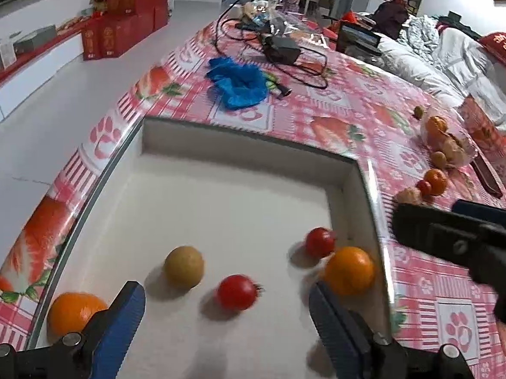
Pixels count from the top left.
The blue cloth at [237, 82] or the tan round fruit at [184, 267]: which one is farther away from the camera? blue cloth
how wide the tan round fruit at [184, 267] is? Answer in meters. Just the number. 0.026
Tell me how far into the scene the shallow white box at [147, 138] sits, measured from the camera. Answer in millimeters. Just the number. 235
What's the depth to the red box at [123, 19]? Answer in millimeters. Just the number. 1551
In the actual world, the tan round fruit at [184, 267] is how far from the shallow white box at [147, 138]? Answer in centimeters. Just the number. 14.2
